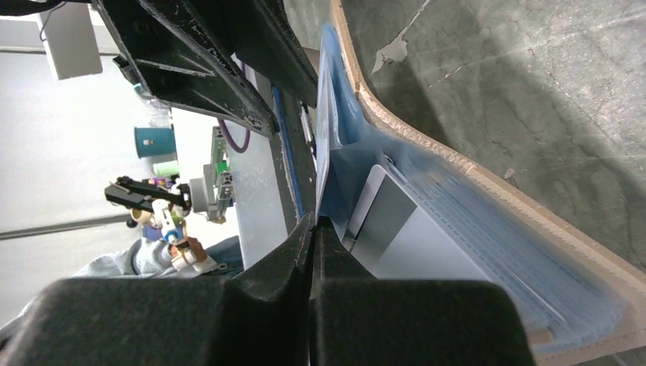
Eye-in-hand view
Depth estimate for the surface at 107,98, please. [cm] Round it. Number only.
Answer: 257
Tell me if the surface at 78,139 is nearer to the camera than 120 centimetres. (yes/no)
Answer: no
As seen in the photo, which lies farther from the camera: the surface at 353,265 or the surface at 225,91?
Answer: surface at 225,91
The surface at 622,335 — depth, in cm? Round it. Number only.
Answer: 9
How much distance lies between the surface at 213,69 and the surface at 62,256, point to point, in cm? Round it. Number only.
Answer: 291
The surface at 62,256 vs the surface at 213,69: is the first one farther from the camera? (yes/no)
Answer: yes
